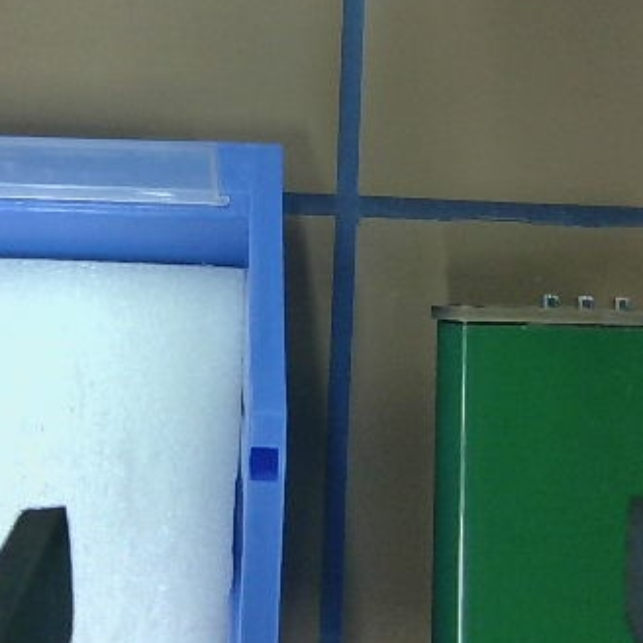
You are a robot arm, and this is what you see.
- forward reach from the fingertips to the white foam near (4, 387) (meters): 0.218
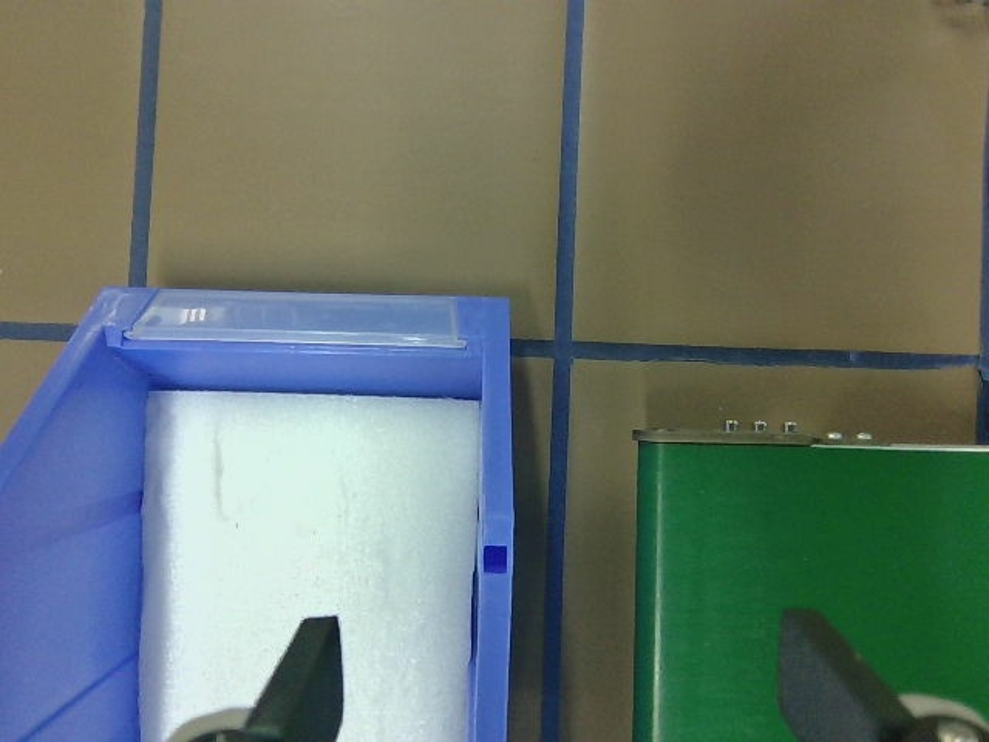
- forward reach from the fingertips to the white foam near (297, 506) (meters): 0.205
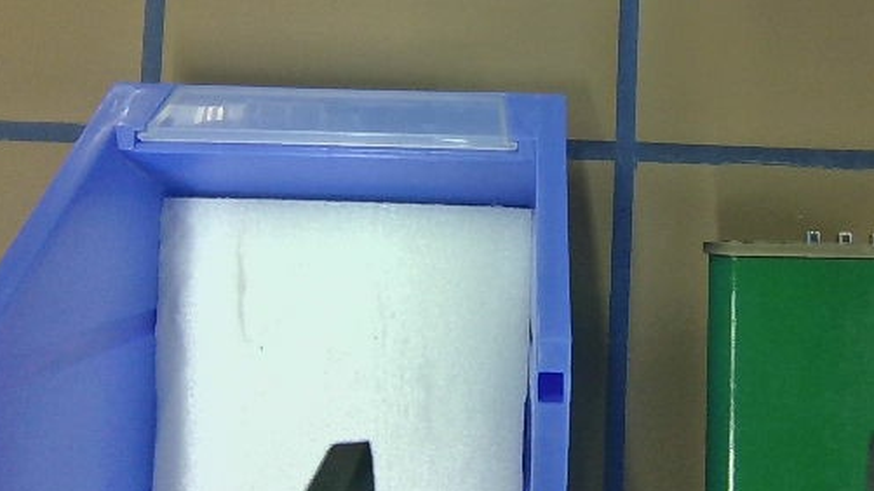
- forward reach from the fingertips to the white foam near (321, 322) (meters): 0.208
